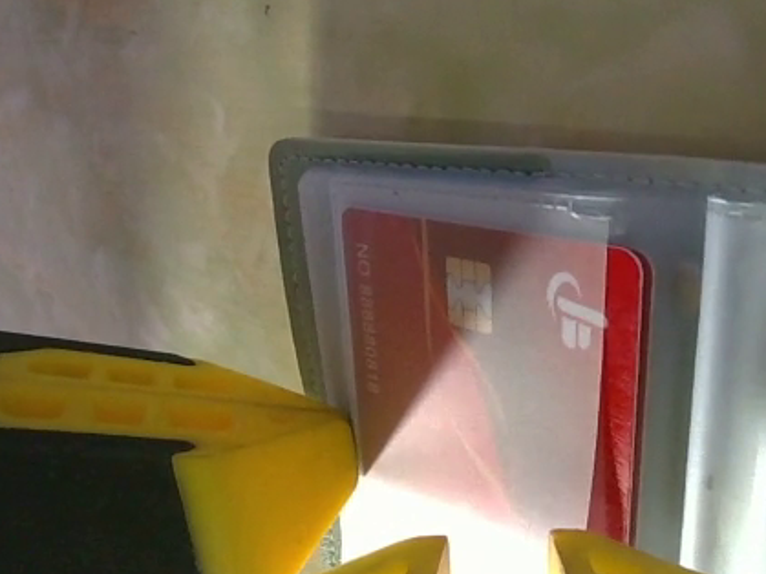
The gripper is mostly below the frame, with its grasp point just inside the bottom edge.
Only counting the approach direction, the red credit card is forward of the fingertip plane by 2 centimetres.
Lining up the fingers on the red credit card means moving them 0 centimetres to the right and 2 centimetres up.
